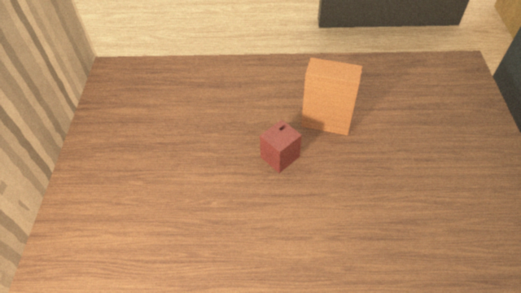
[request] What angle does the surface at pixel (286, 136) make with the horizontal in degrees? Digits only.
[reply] 0
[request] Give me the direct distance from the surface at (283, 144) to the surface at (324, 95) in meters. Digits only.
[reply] 0.136
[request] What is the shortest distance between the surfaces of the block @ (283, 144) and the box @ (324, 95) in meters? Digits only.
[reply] 0.064
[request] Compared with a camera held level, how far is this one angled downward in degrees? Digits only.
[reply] 52
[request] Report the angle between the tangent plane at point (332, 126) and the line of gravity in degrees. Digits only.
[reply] 0
